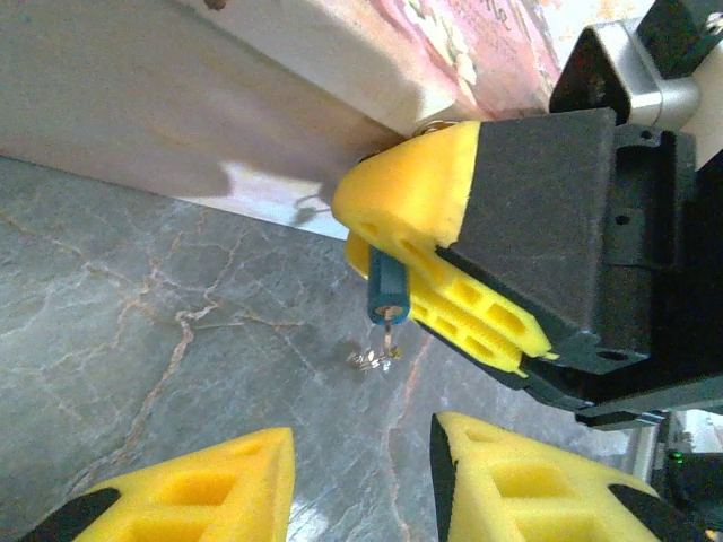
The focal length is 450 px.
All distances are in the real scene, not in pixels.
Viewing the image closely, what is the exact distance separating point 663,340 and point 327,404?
0.109m

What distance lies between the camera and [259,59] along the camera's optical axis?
89 mm

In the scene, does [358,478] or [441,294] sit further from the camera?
[358,478]

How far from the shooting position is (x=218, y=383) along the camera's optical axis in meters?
0.135

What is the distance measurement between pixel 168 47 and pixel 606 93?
131 mm

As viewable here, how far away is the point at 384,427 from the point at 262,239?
3.51 inches

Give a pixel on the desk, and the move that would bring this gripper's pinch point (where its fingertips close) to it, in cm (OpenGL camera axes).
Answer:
(137,340), offset (-6.2, 1.6, -2.9)

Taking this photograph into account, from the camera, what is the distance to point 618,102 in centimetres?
13.6

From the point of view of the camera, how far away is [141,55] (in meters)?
0.085

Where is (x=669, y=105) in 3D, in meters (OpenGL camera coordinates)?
(0.093, 0.049, -0.131)

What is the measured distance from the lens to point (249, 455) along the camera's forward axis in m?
0.076

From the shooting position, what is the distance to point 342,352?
176mm

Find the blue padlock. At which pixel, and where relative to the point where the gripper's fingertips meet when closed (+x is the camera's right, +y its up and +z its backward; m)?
(386, 286), offset (0.007, 0.031, -0.020)

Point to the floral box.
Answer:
(227, 102)

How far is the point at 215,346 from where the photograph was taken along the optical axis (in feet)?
0.454

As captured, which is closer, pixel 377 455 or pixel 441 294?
pixel 441 294

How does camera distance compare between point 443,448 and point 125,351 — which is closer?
point 443,448

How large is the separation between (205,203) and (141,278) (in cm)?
3.5

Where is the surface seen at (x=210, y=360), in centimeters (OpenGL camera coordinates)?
(-4.4, -2.7, -13.6)

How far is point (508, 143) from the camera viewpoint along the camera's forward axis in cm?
10.7
